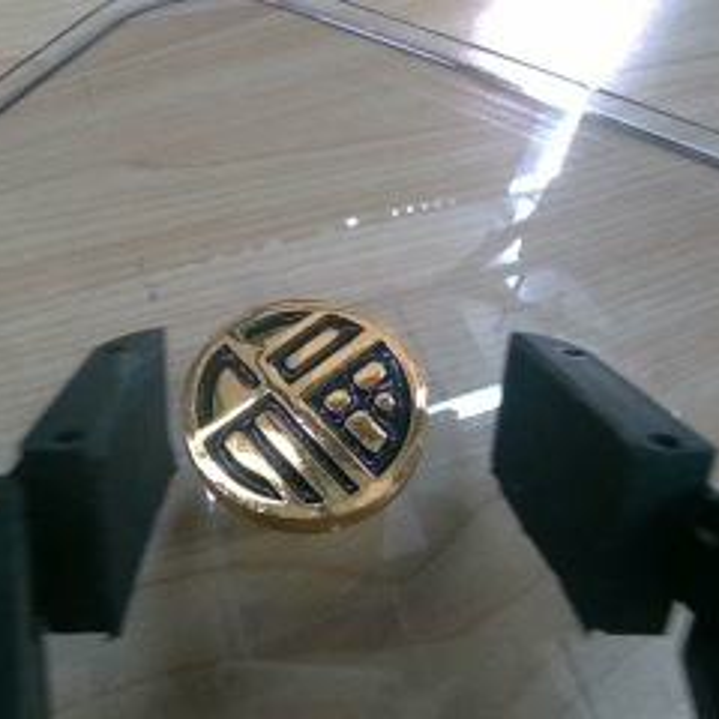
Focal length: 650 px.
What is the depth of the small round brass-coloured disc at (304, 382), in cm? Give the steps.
Physical size ≈ 3.2 cm
Edges: (304, 301), (304, 528)
Size in the image = 528 - 301 = 227 px
Distance from the camera = focal length × physical size / size in the image = 650 × 3.2 / 227 = 9.2 cm
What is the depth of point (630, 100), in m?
0.17
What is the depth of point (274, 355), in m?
0.09
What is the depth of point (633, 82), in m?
0.17
